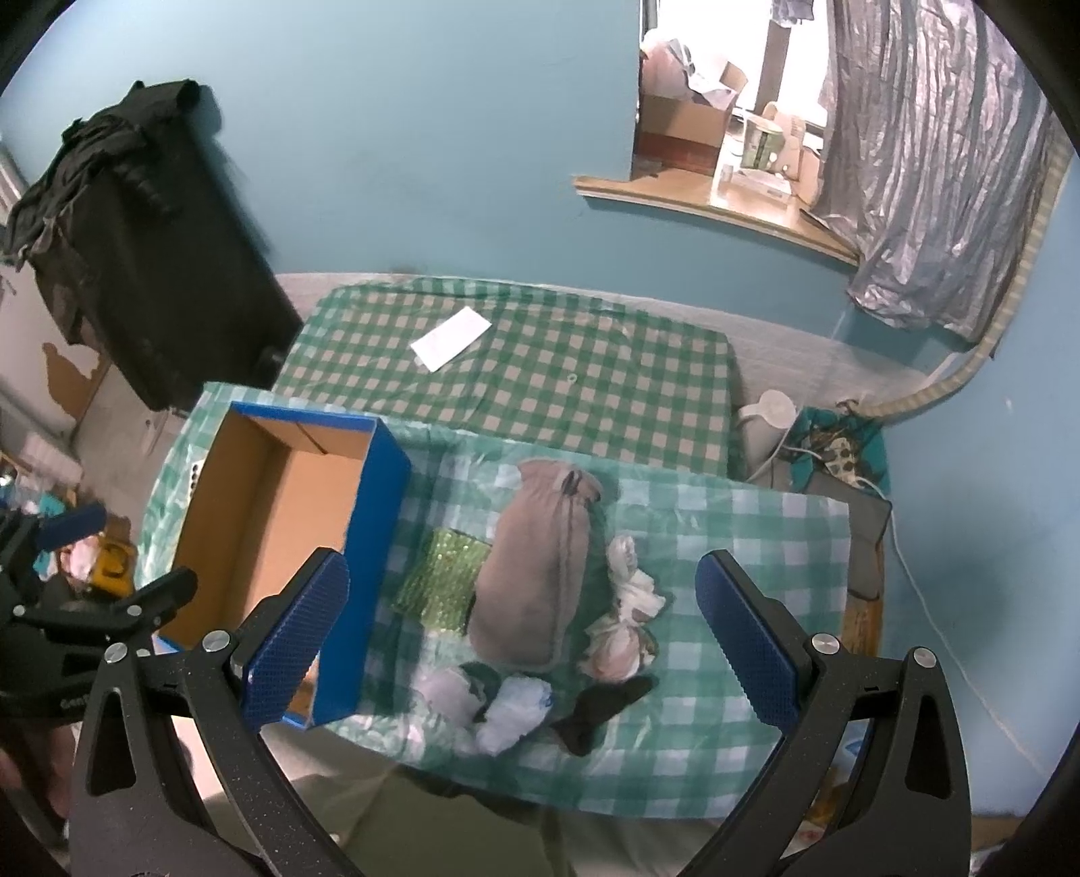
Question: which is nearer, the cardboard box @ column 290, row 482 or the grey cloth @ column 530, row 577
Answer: grey cloth

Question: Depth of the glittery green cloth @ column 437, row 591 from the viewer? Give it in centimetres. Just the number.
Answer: 40.9

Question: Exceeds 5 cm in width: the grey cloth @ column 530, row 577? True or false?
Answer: True

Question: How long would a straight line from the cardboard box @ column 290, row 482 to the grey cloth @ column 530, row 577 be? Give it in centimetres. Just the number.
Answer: 34.3

